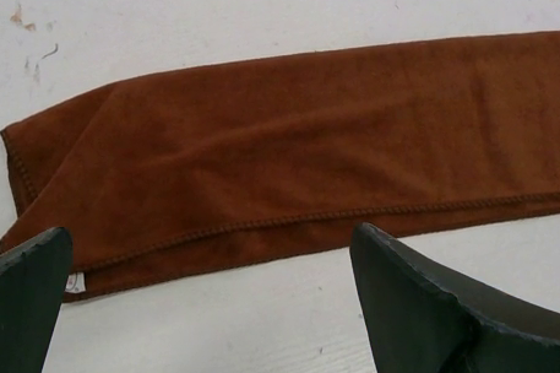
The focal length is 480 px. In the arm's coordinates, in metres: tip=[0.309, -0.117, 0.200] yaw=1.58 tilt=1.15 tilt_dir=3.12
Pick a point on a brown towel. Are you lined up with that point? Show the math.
Brown towel: at (201, 169)
Spot straight below the gripper: (206, 271)
Gap right in the picture ≈ -0.005 m
Gap up in the picture ≈ 0.070 m
Picture right, in the arm's axes = (cos(yaw), sin(yaw)) = (cos(1.58), sin(1.58)) = (-0.009, 1.000)
Picture up, in the arm's axes = (-sin(yaw), cos(yaw)) = (-1.000, -0.009)
Move = gap right × picture right + gap up × picture up = -0.005 × (-0.009, 1.000) + 0.070 × (-1.000, -0.009) = (-0.070, -0.006) m
New position = tip + move = (0.309, -0.117) + (-0.070, -0.006) = (0.239, -0.123) m
Distance to move = √((-0.070)² + (-0.006)²) = 0.070 m
Lined up (within 0.02 m)? 0.070 ≥ 0.02, so no
